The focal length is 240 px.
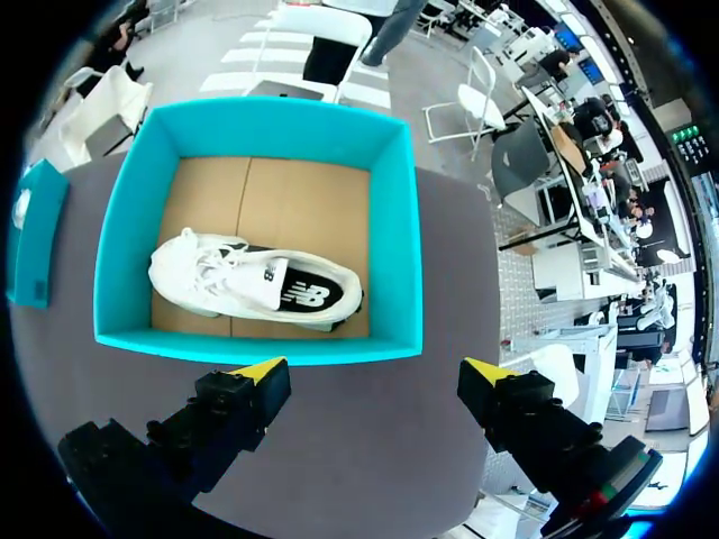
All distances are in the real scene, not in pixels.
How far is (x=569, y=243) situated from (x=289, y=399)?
6.565ft

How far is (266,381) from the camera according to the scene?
0.269 feet

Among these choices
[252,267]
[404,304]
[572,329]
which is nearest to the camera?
[252,267]

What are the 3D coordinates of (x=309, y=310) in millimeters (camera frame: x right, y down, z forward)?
(-80, 41, 275)

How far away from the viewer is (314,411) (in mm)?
311

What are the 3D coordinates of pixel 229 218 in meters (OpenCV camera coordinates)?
(-0.220, -0.087, 0.299)

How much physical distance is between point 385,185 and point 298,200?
13.7 centimetres

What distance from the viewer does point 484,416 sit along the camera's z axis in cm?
8.0

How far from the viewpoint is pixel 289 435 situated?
289mm

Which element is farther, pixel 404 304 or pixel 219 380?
pixel 404 304

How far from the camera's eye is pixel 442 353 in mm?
407

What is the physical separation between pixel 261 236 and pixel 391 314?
0.218 m

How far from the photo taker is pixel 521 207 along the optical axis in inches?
43.86

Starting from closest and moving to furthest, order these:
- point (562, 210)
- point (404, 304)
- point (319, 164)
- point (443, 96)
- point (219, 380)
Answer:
point (219, 380)
point (404, 304)
point (319, 164)
point (443, 96)
point (562, 210)

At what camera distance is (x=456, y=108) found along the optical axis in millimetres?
1796

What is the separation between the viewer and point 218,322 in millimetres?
277

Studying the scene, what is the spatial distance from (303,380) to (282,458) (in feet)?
0.504

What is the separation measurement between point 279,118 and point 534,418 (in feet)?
1.197

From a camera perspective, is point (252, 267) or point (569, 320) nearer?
point (252, 267)

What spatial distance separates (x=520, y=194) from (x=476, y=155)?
843 millimetres

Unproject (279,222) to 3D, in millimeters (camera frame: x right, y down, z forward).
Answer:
(-145, -80, 329)

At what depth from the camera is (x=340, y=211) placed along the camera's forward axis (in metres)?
0.367

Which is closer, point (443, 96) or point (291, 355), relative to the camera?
point (291, 355)
